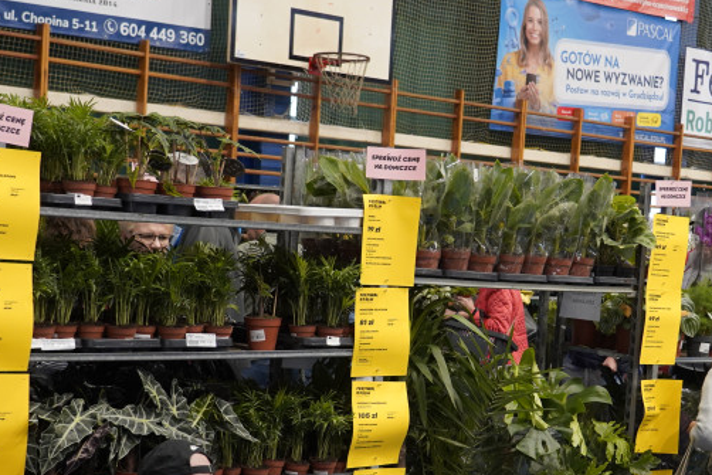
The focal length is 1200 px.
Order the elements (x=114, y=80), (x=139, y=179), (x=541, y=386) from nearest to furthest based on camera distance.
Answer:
(x=139, y=179)
(x=541, y=386)
(x=114, y=80)

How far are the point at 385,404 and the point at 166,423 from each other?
2.65ft

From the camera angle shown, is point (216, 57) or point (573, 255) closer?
point (573, 255)

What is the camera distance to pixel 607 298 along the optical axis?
508cm

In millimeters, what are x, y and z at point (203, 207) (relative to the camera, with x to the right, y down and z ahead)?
(-463, -89, 3734)

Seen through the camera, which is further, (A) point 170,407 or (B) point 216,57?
(B) point 216,57

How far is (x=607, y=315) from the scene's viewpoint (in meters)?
5.06

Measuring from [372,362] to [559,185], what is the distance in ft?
3.60

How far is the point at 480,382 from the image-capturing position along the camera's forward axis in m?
4.44

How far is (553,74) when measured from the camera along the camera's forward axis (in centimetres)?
1078

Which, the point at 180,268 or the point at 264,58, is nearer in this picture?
the point at 180,268

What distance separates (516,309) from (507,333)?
0.20 m

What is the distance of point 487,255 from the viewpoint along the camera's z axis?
434cm

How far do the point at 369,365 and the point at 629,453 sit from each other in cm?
133

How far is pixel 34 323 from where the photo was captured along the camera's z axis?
3.54m

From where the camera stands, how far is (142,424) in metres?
3.62

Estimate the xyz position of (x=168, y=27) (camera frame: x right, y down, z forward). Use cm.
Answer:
(-134, -150, 890)

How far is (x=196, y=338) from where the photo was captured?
3777mm

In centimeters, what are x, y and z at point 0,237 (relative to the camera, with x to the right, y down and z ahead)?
(-97, 0, 338)

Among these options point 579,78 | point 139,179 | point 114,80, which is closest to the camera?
point 139,179

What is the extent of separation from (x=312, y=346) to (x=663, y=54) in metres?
8.19

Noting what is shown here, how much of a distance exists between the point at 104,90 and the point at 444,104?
3.20 metres

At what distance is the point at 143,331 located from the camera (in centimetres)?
371
